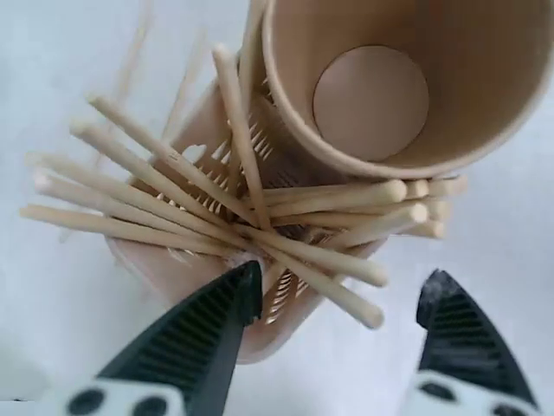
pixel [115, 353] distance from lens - 29.4 centimeters
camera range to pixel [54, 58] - 29.3 centimeters
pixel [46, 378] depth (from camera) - 29.8 centimeters
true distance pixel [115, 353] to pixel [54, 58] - 22.6 centimeters
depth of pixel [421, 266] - 27.6 centimeters
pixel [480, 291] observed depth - 27.4 centimeters
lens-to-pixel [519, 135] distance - 27.0 centimeters
